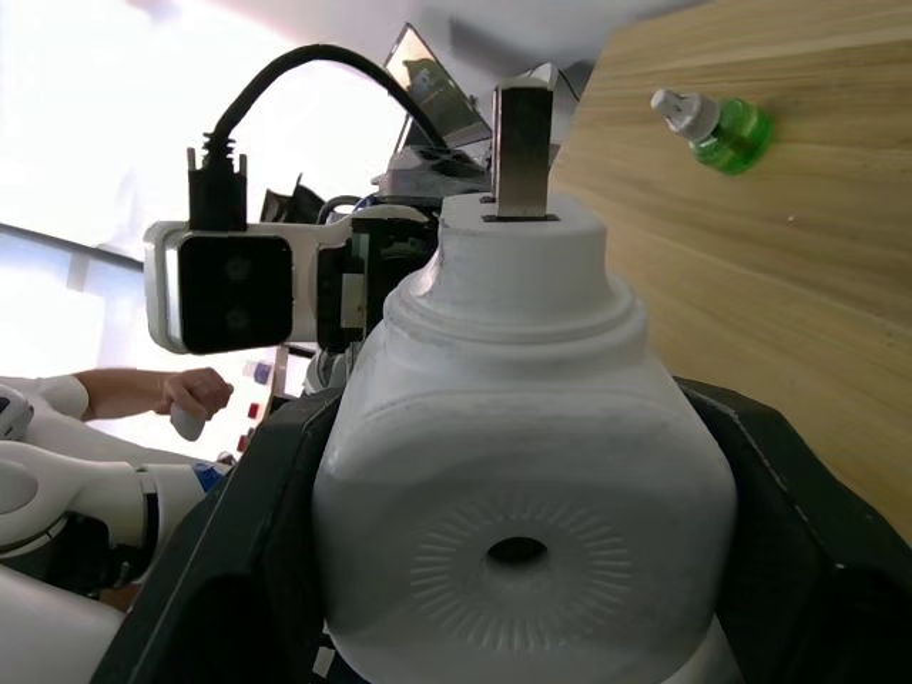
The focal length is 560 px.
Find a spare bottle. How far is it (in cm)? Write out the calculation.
Pixel: (713, 128)
Opposite edges: (653, 97), (764, 152)
Apparent size = √((764 - 653)² + (152 - 97)²) = 124 px
Real size ≈ 8.2 cm
Depth = focal length · real size / apparent size = 560 · 8.2 / 124 = 37.0 cm
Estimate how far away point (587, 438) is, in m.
0.065
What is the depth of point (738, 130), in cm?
36.5
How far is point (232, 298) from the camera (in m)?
0.189
